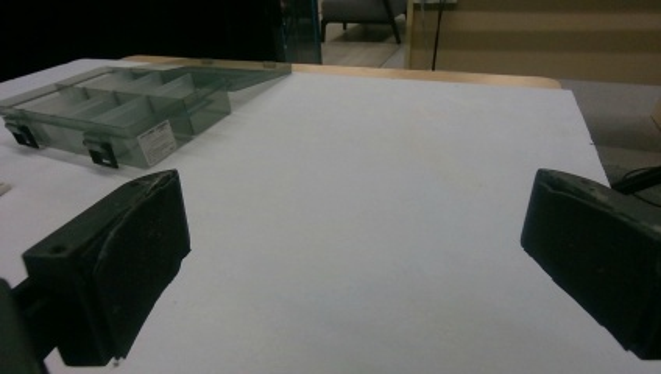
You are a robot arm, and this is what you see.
**Tell me if the box located at (117, 109) is beyond 20 centimetres from the camera. Answer yes or no. (Use "N/A" if it's out of view.)**
Yes.

